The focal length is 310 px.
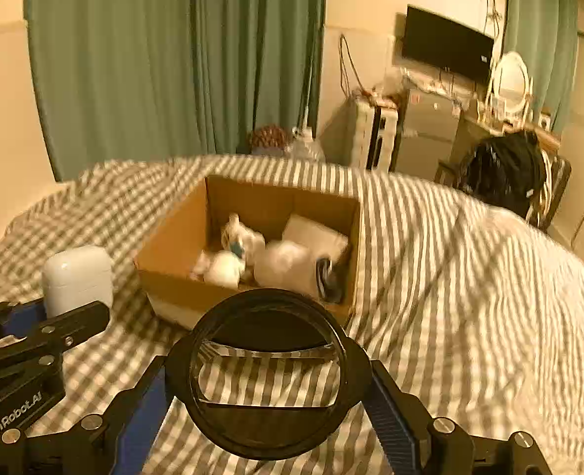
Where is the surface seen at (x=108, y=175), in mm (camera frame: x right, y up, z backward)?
(-310, 118, -451)

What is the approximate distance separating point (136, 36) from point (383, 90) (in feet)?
5.367

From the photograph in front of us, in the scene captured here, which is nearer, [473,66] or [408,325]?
[408,325]

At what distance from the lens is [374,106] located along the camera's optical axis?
1.775 metres

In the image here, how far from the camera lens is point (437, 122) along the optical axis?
1799 mm

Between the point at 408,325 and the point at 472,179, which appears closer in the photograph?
the point at 408,325

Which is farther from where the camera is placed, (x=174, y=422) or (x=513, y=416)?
(x=174, y=422)

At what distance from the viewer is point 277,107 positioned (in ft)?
7.684

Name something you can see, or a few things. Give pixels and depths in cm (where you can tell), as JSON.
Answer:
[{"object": "small figurine", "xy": [242, 241], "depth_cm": 40.8}, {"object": "round black-rimmed glass disc", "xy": [267, 375]}, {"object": "white tape roll", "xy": [278, 263], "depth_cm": 37.5}]

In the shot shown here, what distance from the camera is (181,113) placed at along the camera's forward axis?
1.938 metres

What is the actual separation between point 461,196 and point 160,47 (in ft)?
5.658

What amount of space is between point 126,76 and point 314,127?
1481 millimetres

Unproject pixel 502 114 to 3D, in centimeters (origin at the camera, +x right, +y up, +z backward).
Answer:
(164.3, 102.6, -183.3)

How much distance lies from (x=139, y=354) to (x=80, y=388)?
82 millimetres

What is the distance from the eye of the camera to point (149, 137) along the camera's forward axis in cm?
148.1

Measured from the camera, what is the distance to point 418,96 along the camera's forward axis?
5.658ft

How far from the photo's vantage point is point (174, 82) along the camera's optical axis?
1732 mm

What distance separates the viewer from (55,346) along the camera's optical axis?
0.102 metres
